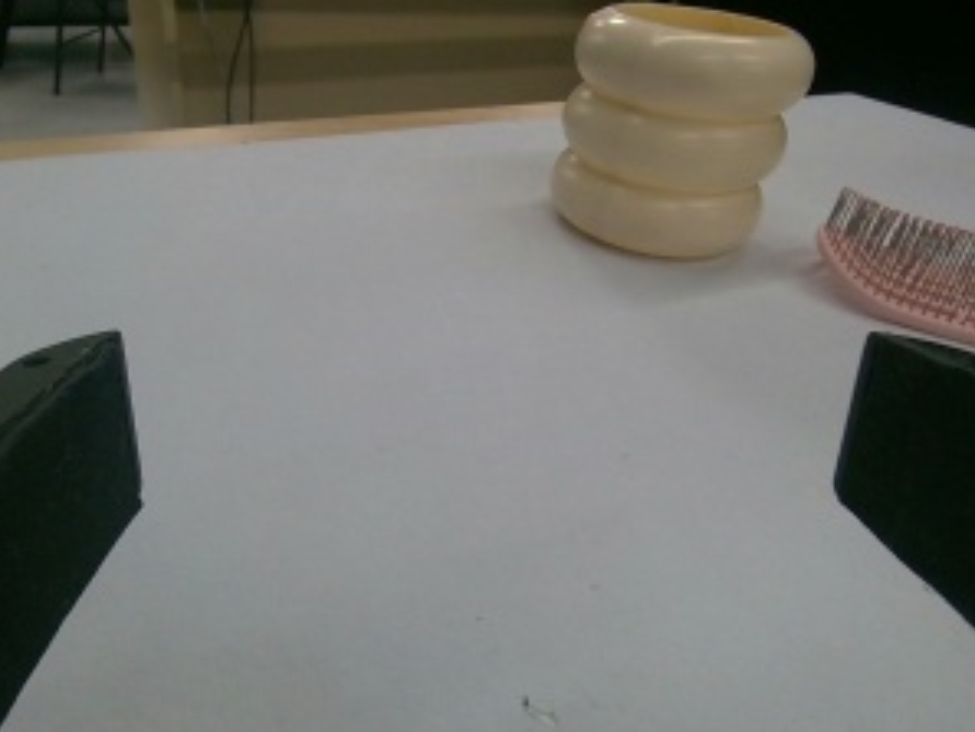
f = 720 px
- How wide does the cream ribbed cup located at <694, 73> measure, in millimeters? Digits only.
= 97
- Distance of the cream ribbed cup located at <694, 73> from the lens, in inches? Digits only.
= 11.3
